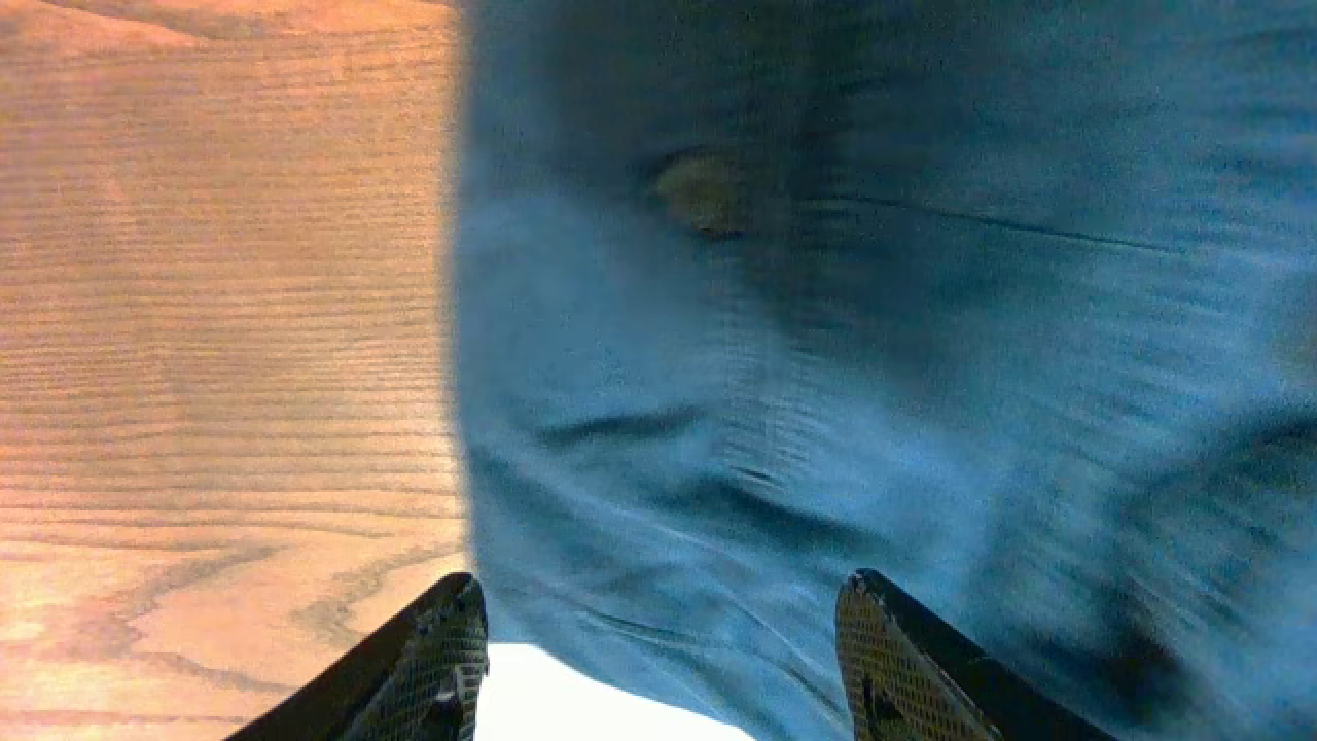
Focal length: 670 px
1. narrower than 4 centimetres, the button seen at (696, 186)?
yes
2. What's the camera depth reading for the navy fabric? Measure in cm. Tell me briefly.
About 24 centimetres.
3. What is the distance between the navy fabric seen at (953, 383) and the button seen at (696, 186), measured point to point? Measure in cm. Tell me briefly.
Roughly 11 centimetres in a straight line.
